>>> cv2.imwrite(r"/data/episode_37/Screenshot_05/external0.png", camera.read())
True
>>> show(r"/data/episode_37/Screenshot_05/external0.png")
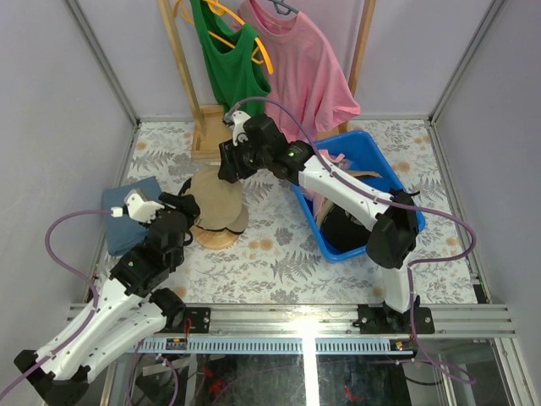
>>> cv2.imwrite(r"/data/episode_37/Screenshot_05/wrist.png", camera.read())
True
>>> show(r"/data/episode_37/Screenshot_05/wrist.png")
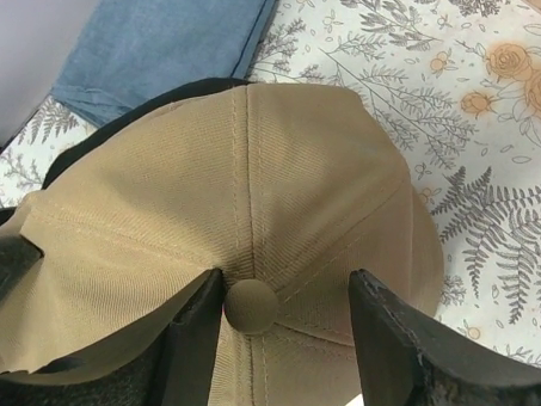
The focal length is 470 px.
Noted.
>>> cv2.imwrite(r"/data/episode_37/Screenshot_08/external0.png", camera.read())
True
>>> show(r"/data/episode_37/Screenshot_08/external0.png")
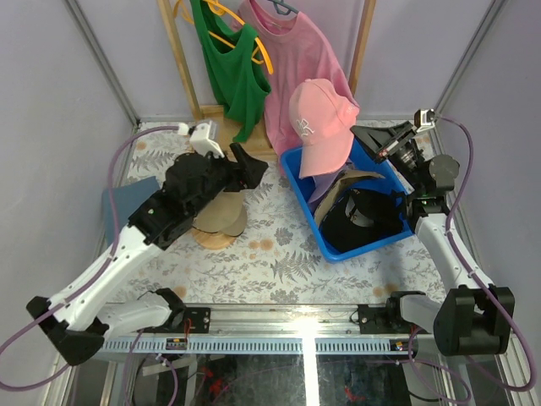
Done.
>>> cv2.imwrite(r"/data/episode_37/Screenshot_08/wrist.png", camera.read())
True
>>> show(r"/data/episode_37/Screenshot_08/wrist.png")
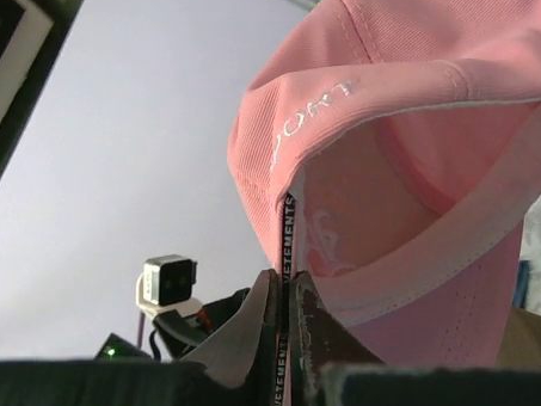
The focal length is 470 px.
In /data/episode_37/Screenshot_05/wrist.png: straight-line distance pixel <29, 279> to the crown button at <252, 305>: 9.9cm
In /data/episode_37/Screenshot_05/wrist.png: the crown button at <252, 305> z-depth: 14.3cm
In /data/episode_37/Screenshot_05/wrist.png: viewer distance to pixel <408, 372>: 7.4cm
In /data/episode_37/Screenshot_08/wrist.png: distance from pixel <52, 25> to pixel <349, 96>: 290.1cm
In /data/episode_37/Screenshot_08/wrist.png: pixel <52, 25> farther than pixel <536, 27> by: 243.4cm
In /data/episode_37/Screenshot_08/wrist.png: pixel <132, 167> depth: 91.3cm
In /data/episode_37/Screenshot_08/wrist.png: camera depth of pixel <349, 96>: 14.8cm
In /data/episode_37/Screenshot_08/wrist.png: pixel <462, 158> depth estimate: 21.0cm
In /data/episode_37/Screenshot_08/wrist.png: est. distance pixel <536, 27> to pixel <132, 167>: 82.4cm
